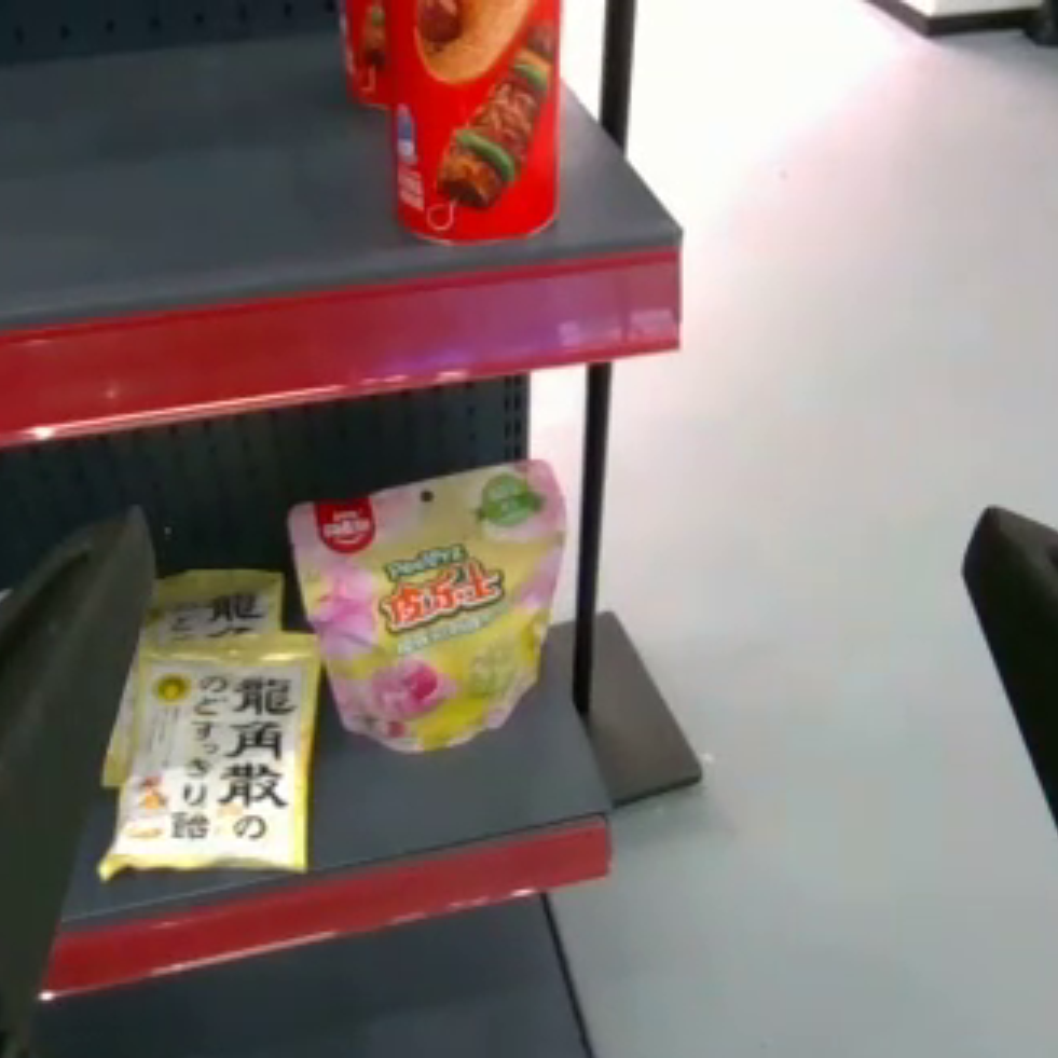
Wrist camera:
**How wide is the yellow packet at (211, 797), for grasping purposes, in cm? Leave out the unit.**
12

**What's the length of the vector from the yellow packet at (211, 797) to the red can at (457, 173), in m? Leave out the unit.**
0.46

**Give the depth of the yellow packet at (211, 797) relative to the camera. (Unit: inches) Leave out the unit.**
28

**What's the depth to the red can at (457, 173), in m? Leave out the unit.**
0.39

